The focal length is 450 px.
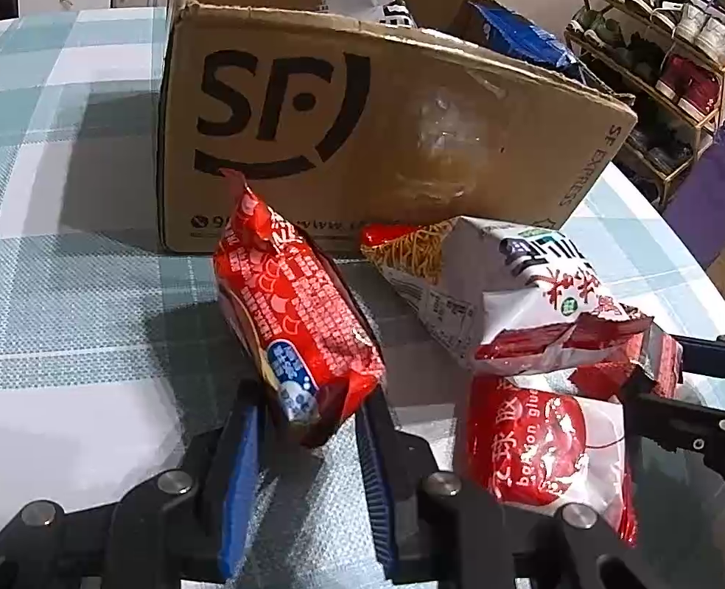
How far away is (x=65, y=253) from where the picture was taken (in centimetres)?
15.5

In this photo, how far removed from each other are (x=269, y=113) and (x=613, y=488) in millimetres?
166

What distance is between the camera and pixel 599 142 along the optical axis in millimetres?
181

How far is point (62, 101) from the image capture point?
21.9cm

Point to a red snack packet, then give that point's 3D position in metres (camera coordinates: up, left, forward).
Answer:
(289,318), at (-0.006, 0.018, 0.110)

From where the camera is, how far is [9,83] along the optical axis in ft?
0.716

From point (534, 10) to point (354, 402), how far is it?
2.427m

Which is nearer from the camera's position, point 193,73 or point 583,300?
point 193,73

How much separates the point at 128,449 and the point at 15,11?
1786 millimetres

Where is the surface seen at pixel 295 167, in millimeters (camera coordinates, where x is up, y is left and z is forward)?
(44, 23, 151)

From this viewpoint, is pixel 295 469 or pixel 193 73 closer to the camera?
pixel 193 73

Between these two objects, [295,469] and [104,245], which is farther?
[104,245]

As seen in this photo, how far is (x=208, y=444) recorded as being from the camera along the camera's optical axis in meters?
0.090

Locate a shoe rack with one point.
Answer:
[670, 38]

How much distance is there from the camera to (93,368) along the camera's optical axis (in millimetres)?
131

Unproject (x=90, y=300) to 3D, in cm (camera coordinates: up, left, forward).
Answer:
(-0.3, 9.9, 14.6)

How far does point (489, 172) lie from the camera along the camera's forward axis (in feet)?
0.586

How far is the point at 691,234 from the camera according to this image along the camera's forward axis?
3.834 feet

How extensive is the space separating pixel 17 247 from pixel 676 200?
1.635 metres

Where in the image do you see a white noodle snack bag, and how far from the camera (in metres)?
(514,289), 0.136 metres

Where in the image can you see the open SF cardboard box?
(361, 112)
